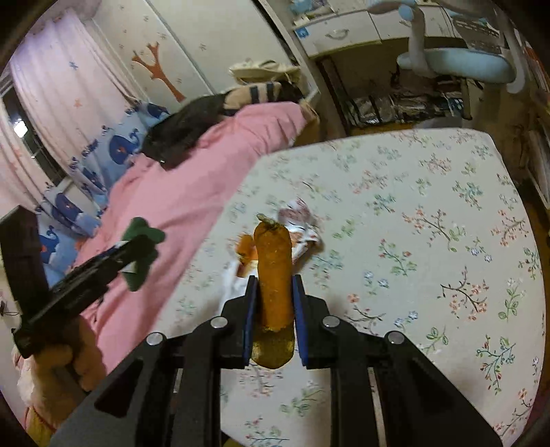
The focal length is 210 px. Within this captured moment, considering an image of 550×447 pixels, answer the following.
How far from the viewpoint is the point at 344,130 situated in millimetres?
1224

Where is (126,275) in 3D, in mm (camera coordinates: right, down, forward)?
(-137, 41, 158)

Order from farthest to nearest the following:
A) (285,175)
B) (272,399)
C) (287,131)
(287,131) > (285,175) > (272,399)

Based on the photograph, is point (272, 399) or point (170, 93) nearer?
point (272, 399)

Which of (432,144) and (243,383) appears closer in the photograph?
(243,383)

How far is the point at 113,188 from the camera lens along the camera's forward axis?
1072 mm

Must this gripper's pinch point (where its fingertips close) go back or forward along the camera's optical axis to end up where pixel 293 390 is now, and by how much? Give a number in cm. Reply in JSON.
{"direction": "forward", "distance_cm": 2.1}

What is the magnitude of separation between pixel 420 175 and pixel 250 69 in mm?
947

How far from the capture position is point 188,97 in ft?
3.970

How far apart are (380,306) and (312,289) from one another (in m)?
0.075

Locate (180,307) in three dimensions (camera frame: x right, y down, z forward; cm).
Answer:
(-14.4, 11.6, 28.6)

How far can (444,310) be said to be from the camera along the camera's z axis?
130 millimetres

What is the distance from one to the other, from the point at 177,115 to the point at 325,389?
1291 mm

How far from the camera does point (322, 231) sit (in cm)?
26.3

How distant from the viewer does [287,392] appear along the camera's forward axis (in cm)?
15.0

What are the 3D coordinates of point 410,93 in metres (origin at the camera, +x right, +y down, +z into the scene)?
(0.874, -0.886, 0.929)

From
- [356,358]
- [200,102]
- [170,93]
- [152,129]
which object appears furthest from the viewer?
[170,93]

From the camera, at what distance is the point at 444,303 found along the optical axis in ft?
0.436

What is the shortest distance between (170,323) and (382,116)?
148.8cm

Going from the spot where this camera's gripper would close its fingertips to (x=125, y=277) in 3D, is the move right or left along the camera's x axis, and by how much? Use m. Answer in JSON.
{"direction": "left", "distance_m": 0.140}

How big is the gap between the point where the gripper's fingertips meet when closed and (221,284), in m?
0.174

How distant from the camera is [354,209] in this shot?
0.260 m

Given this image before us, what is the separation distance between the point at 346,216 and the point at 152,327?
13.72 inches

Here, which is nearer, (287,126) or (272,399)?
(272,399)

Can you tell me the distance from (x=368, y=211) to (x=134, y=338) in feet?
1.340

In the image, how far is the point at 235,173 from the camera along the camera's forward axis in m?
0.483

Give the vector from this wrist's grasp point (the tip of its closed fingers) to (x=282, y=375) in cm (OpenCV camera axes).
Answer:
(0.6, 9.9, 3.6)
